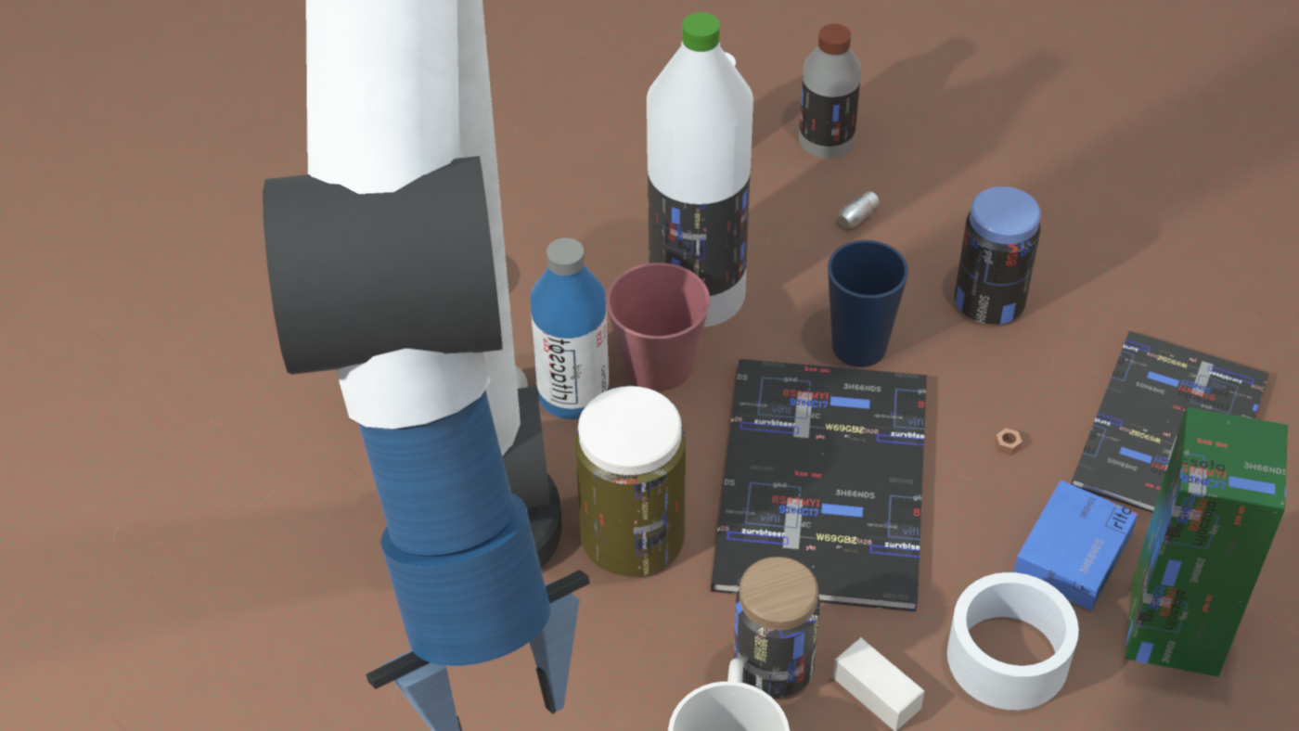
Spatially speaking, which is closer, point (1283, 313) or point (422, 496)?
point (422, 496)

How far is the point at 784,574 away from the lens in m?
1.44

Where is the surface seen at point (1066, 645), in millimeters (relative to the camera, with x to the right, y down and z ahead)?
(316, 212, 1470)

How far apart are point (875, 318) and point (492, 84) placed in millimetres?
530

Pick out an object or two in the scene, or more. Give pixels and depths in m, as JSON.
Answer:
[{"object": "box", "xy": [1076, 544], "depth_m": 1.555}, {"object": "bottle", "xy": [569, 332], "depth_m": 1.596}]

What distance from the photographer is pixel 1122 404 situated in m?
1.67

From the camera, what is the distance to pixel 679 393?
169.9 centimetres

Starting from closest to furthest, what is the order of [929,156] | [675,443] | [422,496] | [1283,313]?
[422,496]
[675,443]
[1283,313]
[929,156]

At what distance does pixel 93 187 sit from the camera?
1.88 meters

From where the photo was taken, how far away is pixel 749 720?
144.6 centimetres

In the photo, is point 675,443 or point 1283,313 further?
point 1283,313

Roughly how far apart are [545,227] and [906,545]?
1.601 feet

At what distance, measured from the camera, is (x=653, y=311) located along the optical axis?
1.72 meters

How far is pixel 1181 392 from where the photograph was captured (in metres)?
1.68

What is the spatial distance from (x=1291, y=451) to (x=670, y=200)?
0.57m

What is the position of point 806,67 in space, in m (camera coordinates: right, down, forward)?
(0.149, -0.282, 1.839)

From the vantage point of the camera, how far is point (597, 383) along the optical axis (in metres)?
1.66

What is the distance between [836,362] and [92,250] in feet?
2.31
